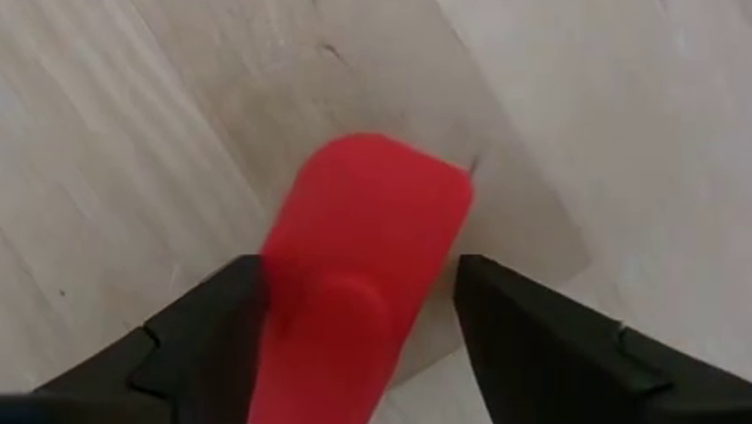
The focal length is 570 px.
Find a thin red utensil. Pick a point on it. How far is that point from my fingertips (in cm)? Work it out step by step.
Where the fingertips would meet: at (359, 279), depth: about 10.9 cm
Thin red utensil: at (380, 200), depth: about 8.8 cm
Forward = object depth - fingertip depth = 8.8 - 10.9 = -2.1 cm
Right of the fingertips: about 0.1 cm
Down from the fingertips: about -1.6 cm
Straight-line distance = sqrt(forward^2 + right^2 + down^2) = sqrt((-2.1)^2 + 0.1^2 + (-1.6)^2) = 2.6 cm
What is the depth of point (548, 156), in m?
0.096
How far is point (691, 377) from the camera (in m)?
0.061
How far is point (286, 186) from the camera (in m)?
0.095
